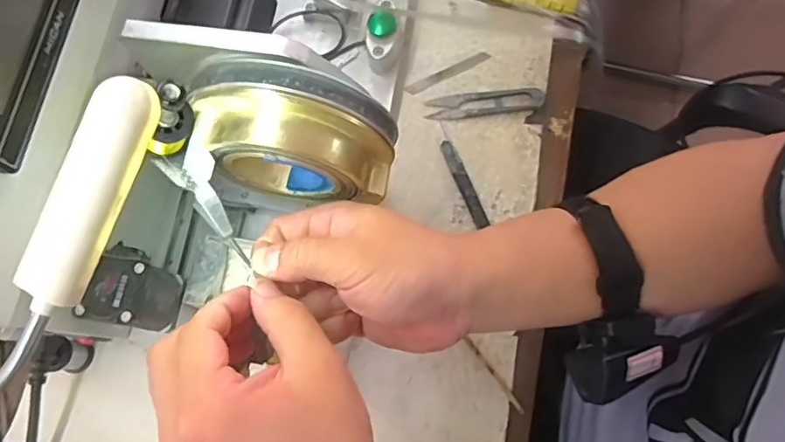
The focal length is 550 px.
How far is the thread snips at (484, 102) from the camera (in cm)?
48.1
